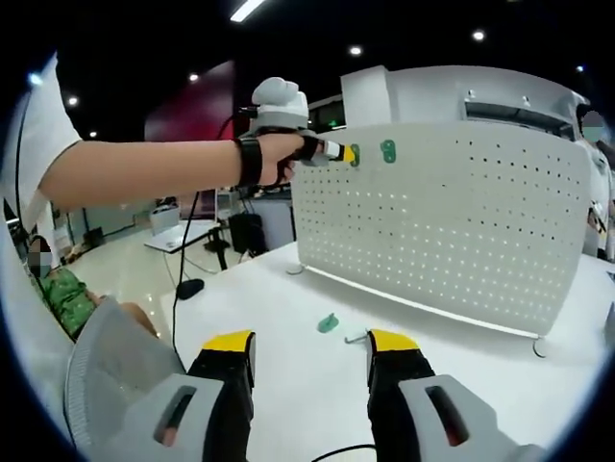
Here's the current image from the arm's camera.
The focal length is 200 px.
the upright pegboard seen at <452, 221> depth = 0.291m.
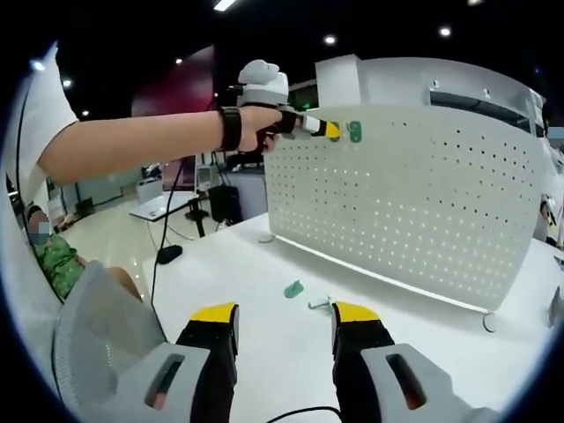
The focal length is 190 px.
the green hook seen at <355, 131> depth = 0.326m.
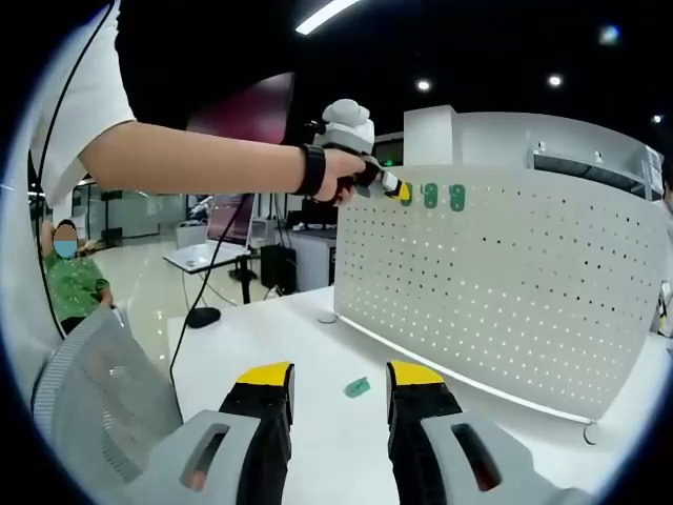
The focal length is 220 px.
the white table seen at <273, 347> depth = 0.422m.
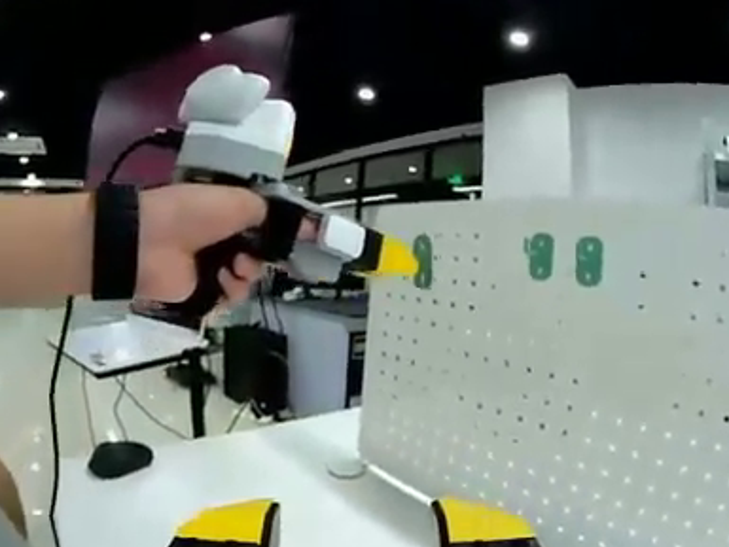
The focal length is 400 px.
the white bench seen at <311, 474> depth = 0.505m.
